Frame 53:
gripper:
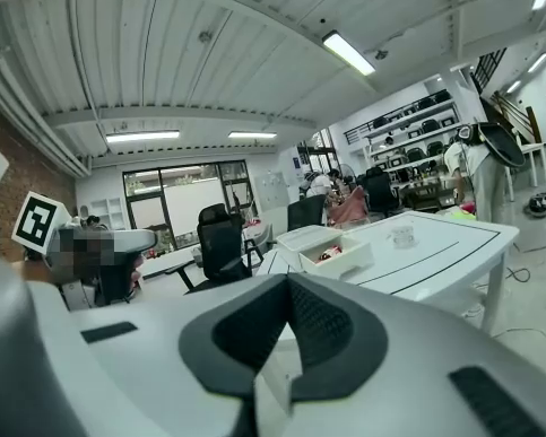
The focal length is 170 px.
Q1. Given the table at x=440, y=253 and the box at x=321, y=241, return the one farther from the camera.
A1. The box.

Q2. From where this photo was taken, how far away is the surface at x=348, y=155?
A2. Approximately 15.6 ft.

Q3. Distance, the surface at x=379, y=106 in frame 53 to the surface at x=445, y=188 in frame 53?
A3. Approximately 11.3 ft.

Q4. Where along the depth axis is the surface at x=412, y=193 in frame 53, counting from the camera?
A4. Approximately 7.7 ft.

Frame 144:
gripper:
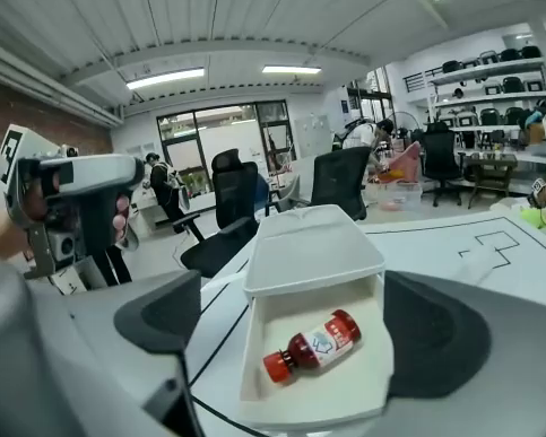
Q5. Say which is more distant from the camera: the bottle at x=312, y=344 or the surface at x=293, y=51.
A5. The surface at x=293, y=51.

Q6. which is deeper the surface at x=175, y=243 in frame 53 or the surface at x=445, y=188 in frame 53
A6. The surface at x=175, y=243 in frame 53.

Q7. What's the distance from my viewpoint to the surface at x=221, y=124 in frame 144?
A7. Approximately 12.5 ft.

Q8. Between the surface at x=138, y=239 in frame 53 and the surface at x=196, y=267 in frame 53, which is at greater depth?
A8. The surface at x=196, y=267 in frame 53.

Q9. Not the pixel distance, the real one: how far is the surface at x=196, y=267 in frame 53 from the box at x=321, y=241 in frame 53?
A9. Approximately 13.5 ft.

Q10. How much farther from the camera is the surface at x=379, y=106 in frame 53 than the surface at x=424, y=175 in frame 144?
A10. 7.0 ft.

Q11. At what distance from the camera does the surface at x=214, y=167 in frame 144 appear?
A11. Approximately 4.5 ft.

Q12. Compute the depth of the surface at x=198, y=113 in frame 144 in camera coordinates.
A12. Approximately 11.7 ft.

